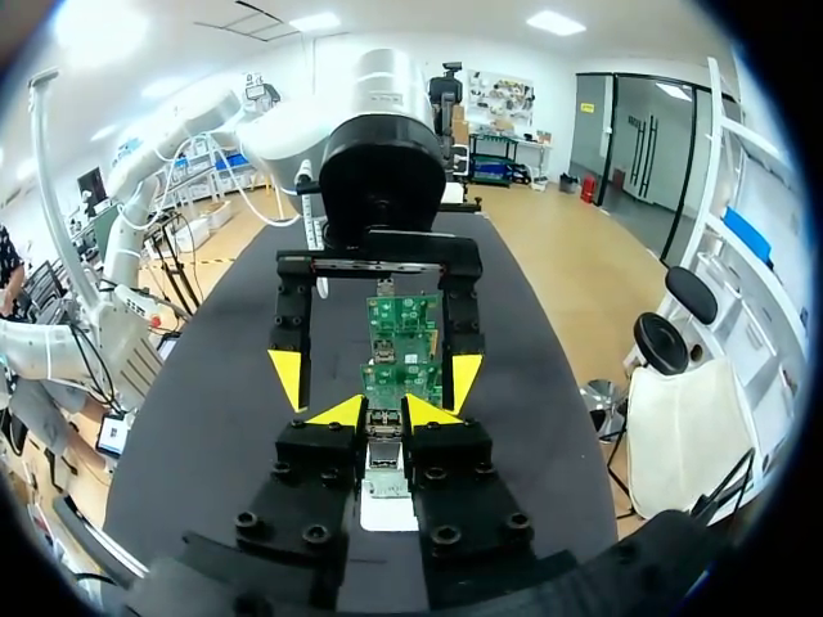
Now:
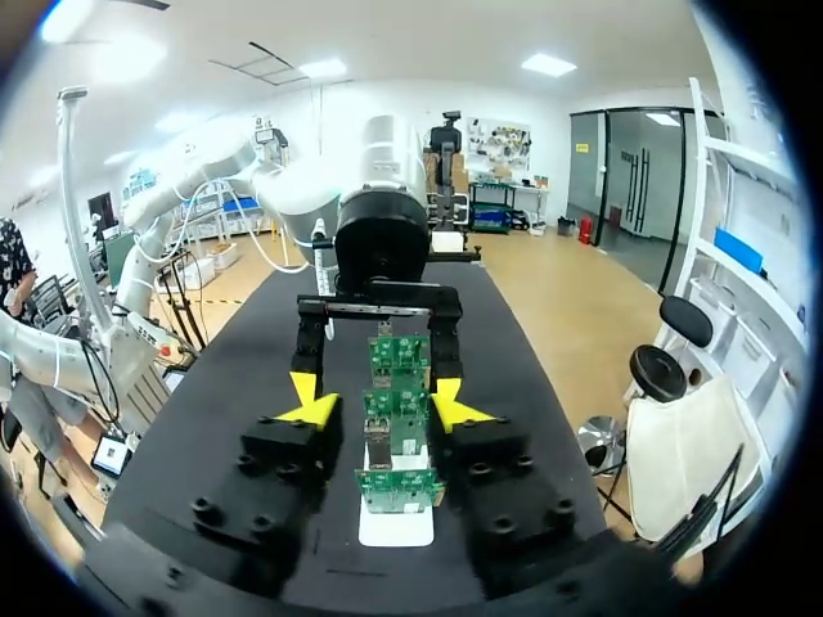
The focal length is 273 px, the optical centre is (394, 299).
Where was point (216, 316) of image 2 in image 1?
[211, 276]
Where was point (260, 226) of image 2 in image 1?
[254, 182]
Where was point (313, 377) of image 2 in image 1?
[297, 356]
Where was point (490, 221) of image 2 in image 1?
[491, 173]
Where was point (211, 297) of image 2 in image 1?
[206, 257]
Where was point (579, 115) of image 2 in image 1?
[585, 75]
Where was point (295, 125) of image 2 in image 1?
[287, 79]
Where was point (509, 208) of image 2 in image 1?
[511, 162]
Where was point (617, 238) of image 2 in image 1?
[620, 200]
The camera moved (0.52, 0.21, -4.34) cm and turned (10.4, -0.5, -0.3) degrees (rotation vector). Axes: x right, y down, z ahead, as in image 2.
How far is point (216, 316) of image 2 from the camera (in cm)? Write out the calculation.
In image 1: (211, 276)
Lens distortion: too large to triangulate
Estimated depth ≈ 201.9 cm
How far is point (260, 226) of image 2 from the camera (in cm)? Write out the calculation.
In image 1: (254, 182)
Lens distortion: too large to triangulate
Estimated depth ≈ 409.3 cm
